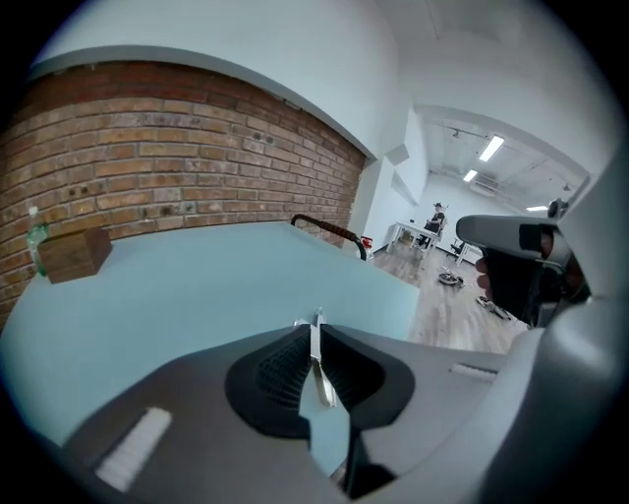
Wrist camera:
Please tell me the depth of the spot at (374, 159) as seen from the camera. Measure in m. 1.220
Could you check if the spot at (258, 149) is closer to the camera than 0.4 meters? No
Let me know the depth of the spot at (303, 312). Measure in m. 0.287
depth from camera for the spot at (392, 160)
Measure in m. 1.289
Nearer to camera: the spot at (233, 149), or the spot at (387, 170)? spot at (233, 149)
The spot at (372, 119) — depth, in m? 0.893
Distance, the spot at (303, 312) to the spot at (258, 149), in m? 0.719
